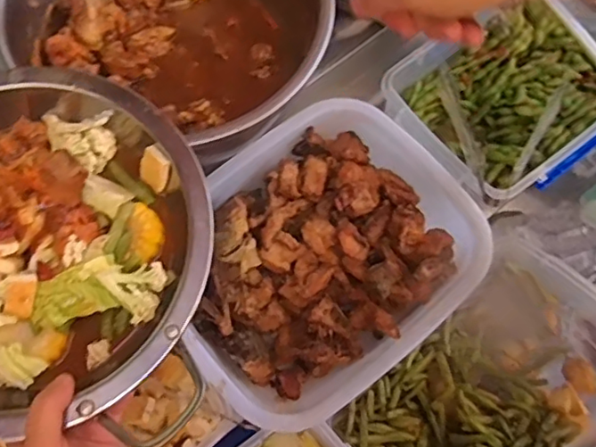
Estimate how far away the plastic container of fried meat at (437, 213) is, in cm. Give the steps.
Edges: (203, 377), (448, 172)
True size ≈ 35.9 cm
Size in pixels = √((448 - 203)² + (377 - 172)²) = 319 px
Focal length ≈ 580 px
Distance = focal length · true size / size in pixels = 580 · 35.9 / 319 = 65.3 cm
